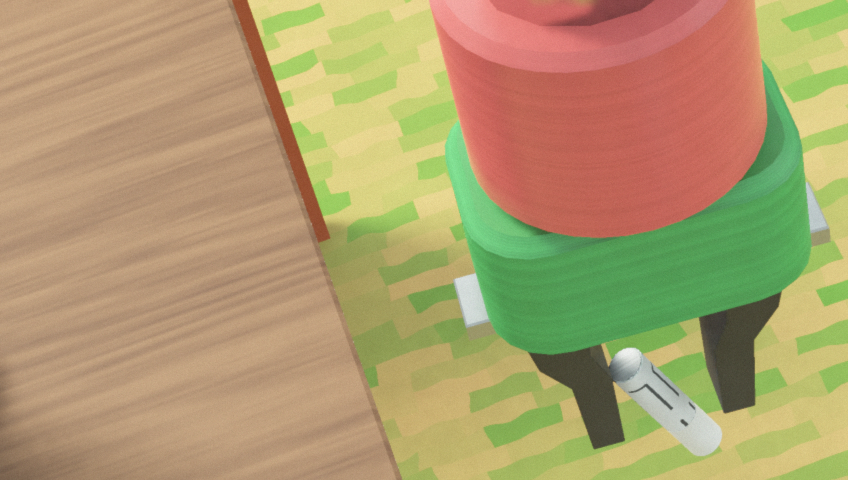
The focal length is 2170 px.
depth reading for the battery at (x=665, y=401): 574 millimeters
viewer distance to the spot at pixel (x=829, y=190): 1762 millimeters
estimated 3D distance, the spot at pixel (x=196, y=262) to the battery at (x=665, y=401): 318 millimeters
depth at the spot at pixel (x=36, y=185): 886 millimeters
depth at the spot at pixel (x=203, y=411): 811 millimeters
